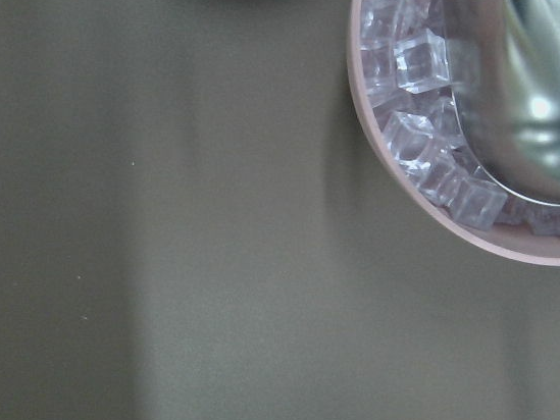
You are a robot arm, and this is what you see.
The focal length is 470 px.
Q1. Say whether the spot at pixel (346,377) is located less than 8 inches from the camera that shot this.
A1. no

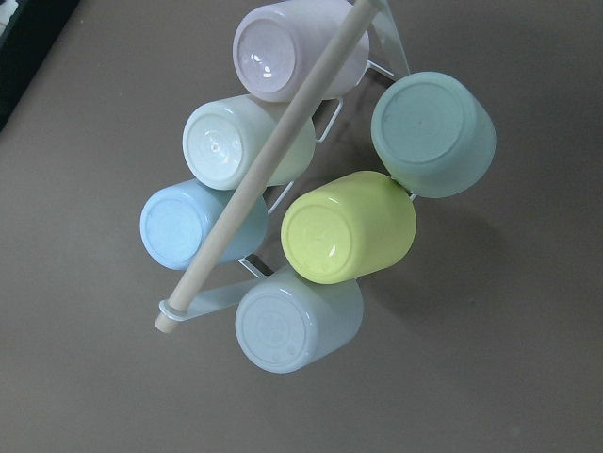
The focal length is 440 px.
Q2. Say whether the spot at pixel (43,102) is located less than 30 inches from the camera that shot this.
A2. yes

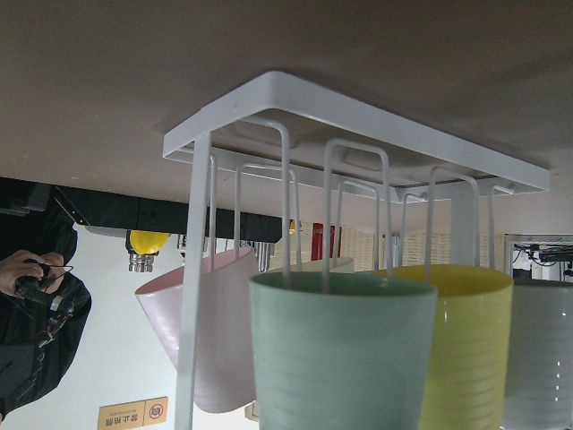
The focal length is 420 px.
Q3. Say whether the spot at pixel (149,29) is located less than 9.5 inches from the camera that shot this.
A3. yes

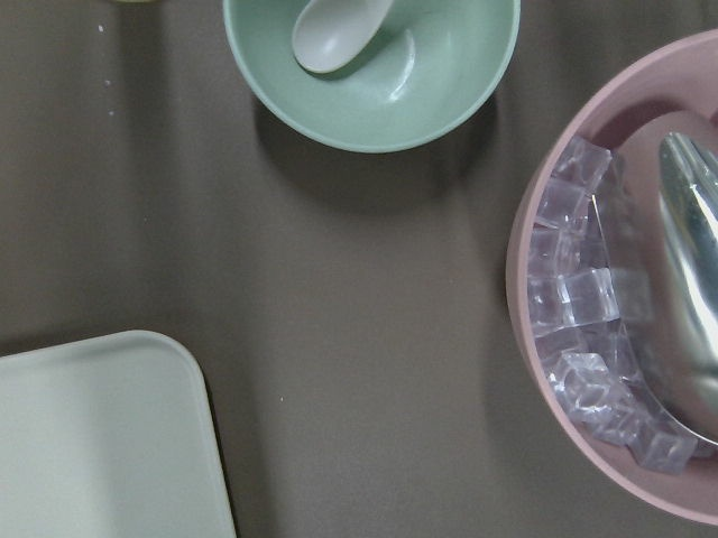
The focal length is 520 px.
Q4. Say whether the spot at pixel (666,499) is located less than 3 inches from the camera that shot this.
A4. no

